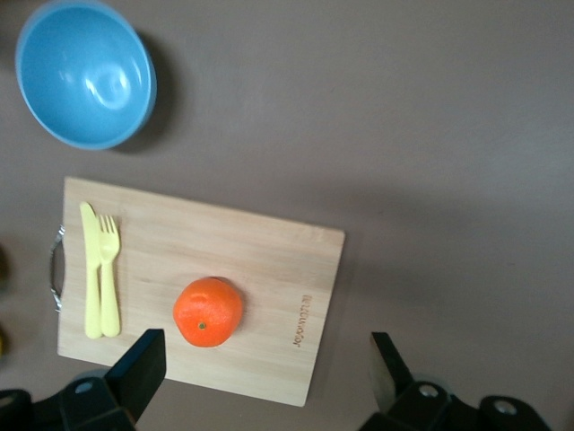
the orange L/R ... Left.
